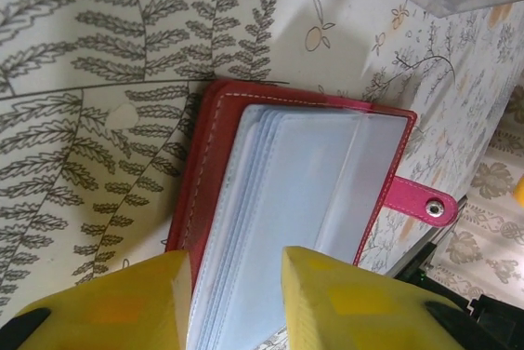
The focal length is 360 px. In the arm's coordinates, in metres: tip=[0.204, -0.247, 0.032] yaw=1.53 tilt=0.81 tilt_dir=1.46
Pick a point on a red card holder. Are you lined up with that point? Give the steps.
Red card holder: at (225, 100)
Spot straight below the gripper: (210, 246)
Error right in the picture ≈ 0.008 m
Error up in the picture ≈ 0.040 m
Picture right, in the arm's axes = (cos(yaw), sin(yaw)) = (cos(1.53), sin(1.53)) = (0.041, 0.999)
Picture up, in the arm's axes = (-sin(yaw), cos(yaw)) = (-0.999, 0.041)
Move = error right * picture right + error up * picture up = 0.008 * (0.041, 0.999) + 0.040 * (-0.999, 0.041) = (-0.040, 0.010) m
Target = tip + move = (0.204, -0.247) + (-0.040, 0.010) = (0.164, -0.237) m
Distance to move = sqrt((-0.040)^2 + 0.010^2) = 0.041 m
Lined up (within 0.02 m)? 0.041 >= 0.02, so no
